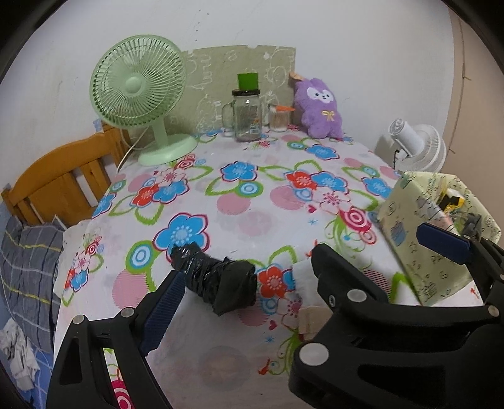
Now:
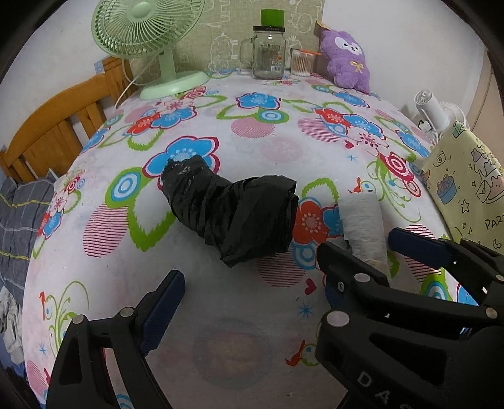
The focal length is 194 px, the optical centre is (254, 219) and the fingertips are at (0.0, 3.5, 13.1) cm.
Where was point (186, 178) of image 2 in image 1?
[188, 260]
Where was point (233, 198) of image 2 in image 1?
[218, 275]
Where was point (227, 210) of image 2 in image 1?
[215, 282]
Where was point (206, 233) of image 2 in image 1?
[203, 295]
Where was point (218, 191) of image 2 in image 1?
[209, 268]
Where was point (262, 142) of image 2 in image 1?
[240, 218]
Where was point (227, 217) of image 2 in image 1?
[215, 286]
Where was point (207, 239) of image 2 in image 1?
[204, 299]
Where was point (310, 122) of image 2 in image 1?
[281, 191]
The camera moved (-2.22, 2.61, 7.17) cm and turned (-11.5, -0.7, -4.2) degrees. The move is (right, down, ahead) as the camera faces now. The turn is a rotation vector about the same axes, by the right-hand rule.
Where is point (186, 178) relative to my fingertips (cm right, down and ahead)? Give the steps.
Same point in image 1: (188, 260)
Lens distortion: too large to triangulate
Depth ≈ 12.5 cm
Right of the camera ≈ -4.6 cm
Down from the camera ≈ -2.8 cm
From the fingertips = (right, down, depth) - fingertips = (-4.6, -2.8, 12.5) - (0.0, 3.5, 13.1) = (-4.6, -6.3, -0.6) cm
Is that point where the fingertips would close? no
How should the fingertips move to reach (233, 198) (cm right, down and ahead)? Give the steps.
Same point in image 1: (218, 275)
Lens distortion: small
Corrected for the turn = (218, 275) rotated by (11.5, 0.7, 4.2) degrees = (219, 232)
Disparity in y = 232 - 198 = 34 px
Pixels from centre = 232 - 219 = 13 px
Depth = (focal length * move down - pixels from centre * move ahead) / disparity = (194 * 2.61 - 13 * 7.17) / 34 = (506.34 - 93.21) / 34 = 413.13 / 34 = 12.2 cm
Right of the camera = (x - centre x) * depth / focal length = (233 - 254) * 12.2 / 194 = -1.3 cm
Down from the camera = (y - centre y) * depth / focal length = (198 - 219) * 12.2 / 194 = -1.3 cm
From the fingertips = (right, down, depth) - fingertips = (-1.3, -1.3, 12.2) - (0.0, 3.5, 13.1) = (-1.3, -4.8, -0.9) cm
Is that point where the fingertips would close? no
